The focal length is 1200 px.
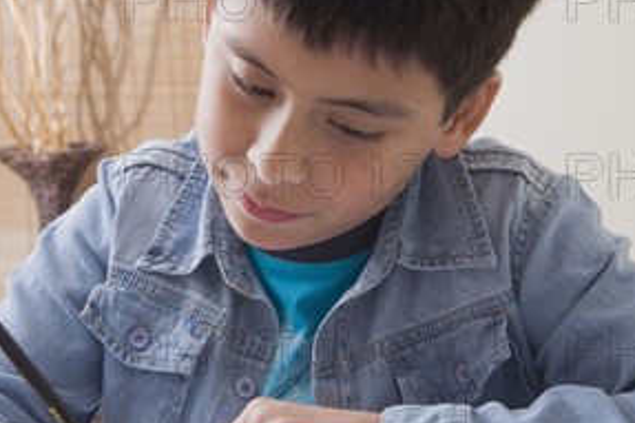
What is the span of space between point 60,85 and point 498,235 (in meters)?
1.55

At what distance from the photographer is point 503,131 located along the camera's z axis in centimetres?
254

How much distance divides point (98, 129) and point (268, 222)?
1.64 meters

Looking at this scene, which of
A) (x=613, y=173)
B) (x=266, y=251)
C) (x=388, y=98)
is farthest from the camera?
(x=613, y=173)

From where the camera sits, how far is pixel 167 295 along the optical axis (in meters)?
0.99

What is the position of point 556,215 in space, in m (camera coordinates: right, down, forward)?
(0.20, 0.00, 1.02)

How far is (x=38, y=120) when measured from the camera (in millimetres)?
2349

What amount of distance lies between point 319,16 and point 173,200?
10.2 inches

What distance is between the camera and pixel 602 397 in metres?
0.83

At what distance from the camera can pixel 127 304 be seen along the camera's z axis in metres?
0.98

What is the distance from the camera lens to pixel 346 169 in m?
0.89

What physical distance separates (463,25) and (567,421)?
0.30m

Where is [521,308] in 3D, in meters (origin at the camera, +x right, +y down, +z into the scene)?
(0.17, 0.08, 1.00)

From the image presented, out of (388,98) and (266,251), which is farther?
(266,251)

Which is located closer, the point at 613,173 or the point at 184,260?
the point at 184,260

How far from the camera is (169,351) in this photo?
98cm

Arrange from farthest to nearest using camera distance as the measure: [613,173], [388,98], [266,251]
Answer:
[613,173], [266,251], [388,98]

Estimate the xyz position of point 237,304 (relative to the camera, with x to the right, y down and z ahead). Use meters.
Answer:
(-0.07, 0.08, 1.00)

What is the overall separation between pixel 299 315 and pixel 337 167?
0.59 ft

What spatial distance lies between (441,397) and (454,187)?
0.18 metres

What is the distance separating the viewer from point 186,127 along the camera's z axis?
249 cm

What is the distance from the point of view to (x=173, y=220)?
40.0 inches

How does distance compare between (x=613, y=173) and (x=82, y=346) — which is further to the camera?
(x=613, y=173)
